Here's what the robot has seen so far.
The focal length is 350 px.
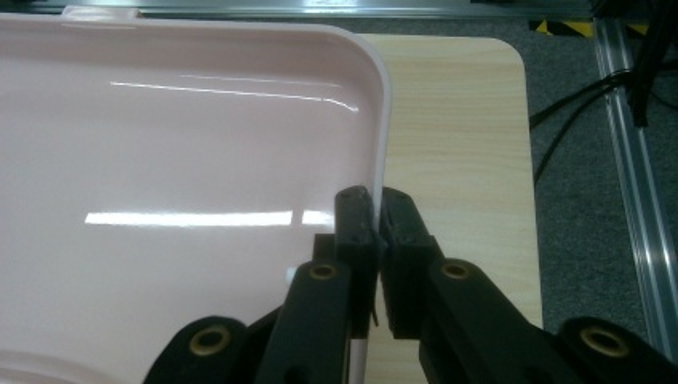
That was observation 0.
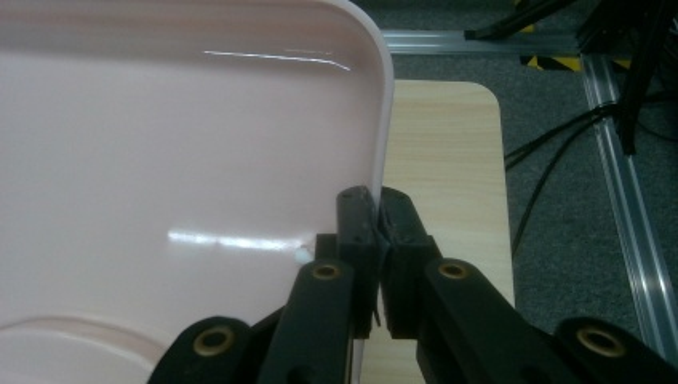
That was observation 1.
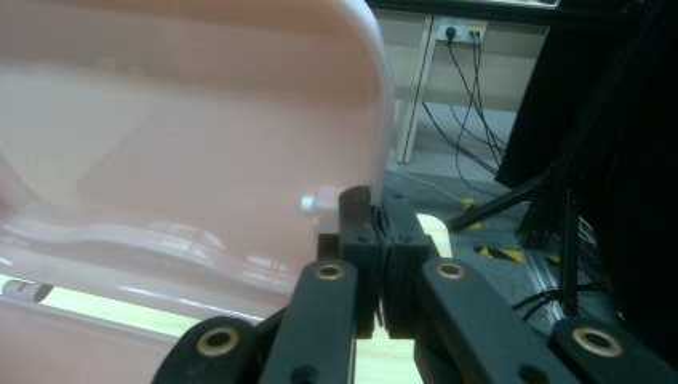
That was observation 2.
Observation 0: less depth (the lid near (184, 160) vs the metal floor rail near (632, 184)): lid
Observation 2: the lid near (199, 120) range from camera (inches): 7
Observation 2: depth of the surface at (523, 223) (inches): 49
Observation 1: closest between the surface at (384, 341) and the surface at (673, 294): surface at (384, 341)
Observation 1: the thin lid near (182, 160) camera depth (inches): 7
